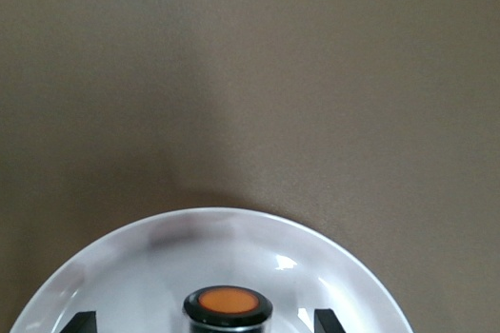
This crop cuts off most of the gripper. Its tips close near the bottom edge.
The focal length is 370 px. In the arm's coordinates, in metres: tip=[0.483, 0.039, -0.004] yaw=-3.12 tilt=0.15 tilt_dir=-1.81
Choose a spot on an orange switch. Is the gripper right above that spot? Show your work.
Orange switch: pixel (228, 320)
Spot straight below the gripper: (205, 317)
Gap right in the picture ≈ 0.008 m
Gap up in the picture ≈ 0.011 m
Picture right, in the arm's axes = (cos(yaw), sin(yaw)) = (cos(-3.12), sin(-3.12)) = (-1.000, -0.022)
Picture up, in the arm's axes = (-sin(yaw), cos(yaw)) = (0.022, -1.000)
Move = gap right × picture right + gap up × picture up = 0.008 × (-1.000, -0.022) + 0.011 × (0.022, -1.000) = (-0.008, -0.011) m
Target = tip + move = (0.483, 0.039) + (-0.008, -0.011) = (0.475, 0.028) m
Length of the move = √((-0.008)² + (-0.011)²) = 0.014 m
Lined up (within 0.02 m)? 0.014 < 0.02, so yes
